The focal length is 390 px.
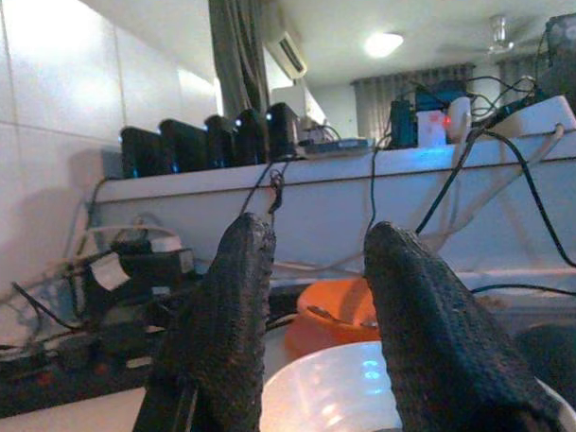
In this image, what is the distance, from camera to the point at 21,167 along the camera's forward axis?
0.57 metres

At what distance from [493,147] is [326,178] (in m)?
0.24

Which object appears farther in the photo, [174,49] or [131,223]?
[174,49]

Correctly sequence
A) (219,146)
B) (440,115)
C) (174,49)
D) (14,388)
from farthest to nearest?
(174,49)
(219,146)
(440,115)
(14,388)

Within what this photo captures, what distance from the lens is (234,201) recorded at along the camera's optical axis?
2.106 ft

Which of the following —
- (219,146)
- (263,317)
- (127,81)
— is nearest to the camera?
(263,317)

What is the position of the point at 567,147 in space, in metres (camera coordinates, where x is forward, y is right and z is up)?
(0.510, 0.376, 0.092)

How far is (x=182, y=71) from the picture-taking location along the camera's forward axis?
105.8 cm

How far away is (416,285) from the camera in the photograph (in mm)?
71

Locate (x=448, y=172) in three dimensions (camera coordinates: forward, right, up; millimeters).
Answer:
(554, 234, 63)

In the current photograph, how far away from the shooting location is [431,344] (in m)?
0.06

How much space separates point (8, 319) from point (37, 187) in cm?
20.2

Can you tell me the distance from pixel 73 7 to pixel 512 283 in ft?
2.91

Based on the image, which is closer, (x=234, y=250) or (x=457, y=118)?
(x=234, y=250)

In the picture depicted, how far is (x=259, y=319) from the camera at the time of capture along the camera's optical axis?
7.1 cm

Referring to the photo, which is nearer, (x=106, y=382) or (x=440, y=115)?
(x=106, y=382)

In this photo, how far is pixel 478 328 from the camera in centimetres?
6.2

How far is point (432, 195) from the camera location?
564 mm

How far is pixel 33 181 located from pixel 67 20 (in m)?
0.32

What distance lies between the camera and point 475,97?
583 millimetres

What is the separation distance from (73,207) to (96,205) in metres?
0.04

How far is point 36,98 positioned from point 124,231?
0.832 ft

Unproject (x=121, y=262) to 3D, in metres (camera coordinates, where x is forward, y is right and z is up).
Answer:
(0.560, -0.245, -0.069)
